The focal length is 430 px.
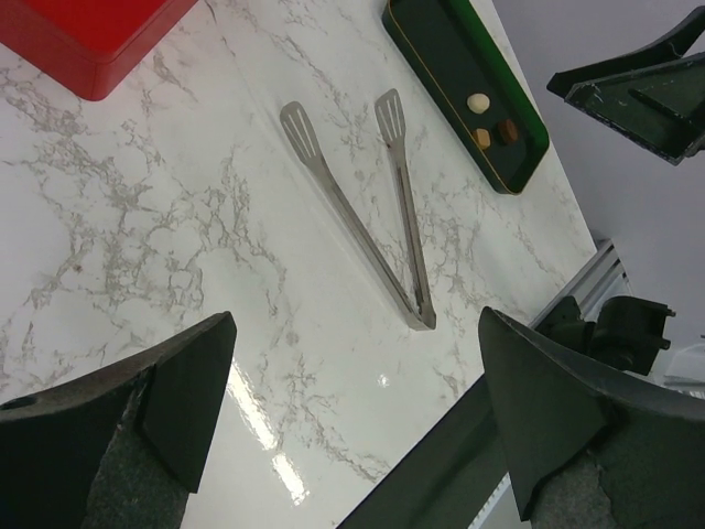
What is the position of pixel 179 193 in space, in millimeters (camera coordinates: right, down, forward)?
(-151, -61, 360)

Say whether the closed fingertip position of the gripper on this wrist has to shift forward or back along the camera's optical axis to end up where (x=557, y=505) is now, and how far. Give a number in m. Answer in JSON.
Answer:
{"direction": "back", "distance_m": 0.058}

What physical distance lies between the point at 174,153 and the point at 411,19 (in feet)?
1.29

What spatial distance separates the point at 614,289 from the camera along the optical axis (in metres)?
0.77

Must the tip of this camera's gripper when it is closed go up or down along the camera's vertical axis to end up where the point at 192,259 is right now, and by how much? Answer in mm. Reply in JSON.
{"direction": "up", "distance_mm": 24}

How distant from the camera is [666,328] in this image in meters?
0.50

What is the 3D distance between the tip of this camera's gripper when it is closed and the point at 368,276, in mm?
310

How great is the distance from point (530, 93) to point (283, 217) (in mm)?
551

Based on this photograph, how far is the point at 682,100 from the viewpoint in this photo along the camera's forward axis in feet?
0.88

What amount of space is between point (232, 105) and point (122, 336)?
22.8 cm

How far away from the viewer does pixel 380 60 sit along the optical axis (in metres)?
0.53

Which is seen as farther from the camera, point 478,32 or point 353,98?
point 478,32

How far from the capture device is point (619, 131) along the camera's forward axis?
285 mm

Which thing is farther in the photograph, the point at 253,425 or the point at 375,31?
the point at 375,31

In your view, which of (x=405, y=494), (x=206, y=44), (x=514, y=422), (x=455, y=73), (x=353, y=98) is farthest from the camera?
(x=455, y=73)

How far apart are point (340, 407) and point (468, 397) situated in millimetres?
177

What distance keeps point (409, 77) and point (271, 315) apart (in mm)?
363

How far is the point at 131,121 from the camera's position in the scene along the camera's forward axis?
0.35 metres

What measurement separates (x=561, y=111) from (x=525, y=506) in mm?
790

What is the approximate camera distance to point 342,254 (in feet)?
1.46

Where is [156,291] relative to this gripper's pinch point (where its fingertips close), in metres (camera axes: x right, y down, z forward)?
(-0.156, 0.001, 0.187)

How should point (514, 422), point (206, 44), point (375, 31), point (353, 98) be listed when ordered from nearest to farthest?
point (514, 422) → point (206, 44) → point (353, 98) → point (375, 31)

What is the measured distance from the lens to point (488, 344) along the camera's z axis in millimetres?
139

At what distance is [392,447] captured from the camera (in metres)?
0.44

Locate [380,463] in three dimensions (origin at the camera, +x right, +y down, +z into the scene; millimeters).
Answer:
(22, 195, 425)

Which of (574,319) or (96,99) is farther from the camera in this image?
(574,319)

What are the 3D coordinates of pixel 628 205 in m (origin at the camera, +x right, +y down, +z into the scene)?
(0.472, -0.106, 0.749)
